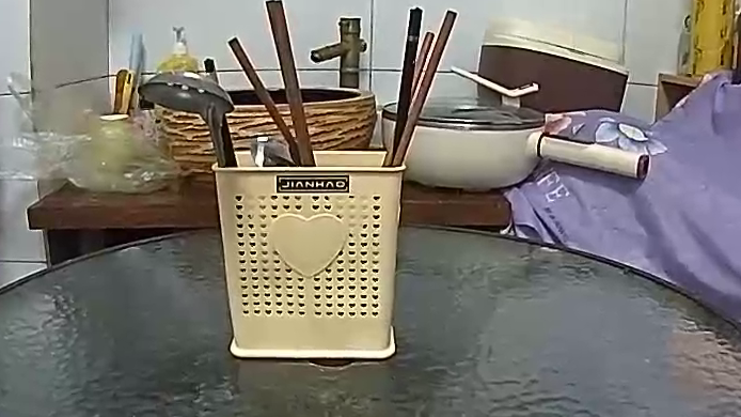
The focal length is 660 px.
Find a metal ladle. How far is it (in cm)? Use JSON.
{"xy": [196, 95], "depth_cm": 42.6}
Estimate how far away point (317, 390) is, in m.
0.483
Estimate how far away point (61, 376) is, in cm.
47.2
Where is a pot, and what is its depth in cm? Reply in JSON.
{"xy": [463, 143], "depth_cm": 103.1}
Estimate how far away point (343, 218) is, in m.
0.492
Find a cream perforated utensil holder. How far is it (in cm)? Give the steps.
Pixel: (309, 235)
Edge pixels: (224, 255), (395, 255)
Apparent span = 395 − 224 = 171 px
Physical span ≈ 13.3 cm
Depth = focal length × physical span ÷ apparent span = 660 × 13.3 ÷ 171 = 51.3 cm
